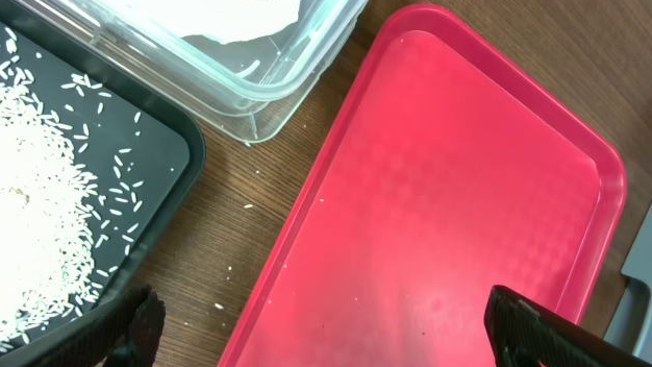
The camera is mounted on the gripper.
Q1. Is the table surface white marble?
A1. No, it's brown with a wood grain.

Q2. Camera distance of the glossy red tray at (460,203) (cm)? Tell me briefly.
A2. The glossy red tray at (460,203) has a depth from the camera of 28.4 cm.

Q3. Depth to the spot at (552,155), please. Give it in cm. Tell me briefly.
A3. The spot at (552,155) is at a depth of 31.6 cm.

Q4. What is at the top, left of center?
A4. It is a clear plastic container with something white inside.

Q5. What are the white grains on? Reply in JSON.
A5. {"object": "white grains", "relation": "on", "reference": "black tray"}

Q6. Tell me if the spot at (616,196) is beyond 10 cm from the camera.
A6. Yes.

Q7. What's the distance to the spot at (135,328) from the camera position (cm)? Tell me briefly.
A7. From the lens, the spot at (135,328) is about 8.3 cm away.

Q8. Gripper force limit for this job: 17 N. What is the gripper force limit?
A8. The gripper force limit is 17 N.

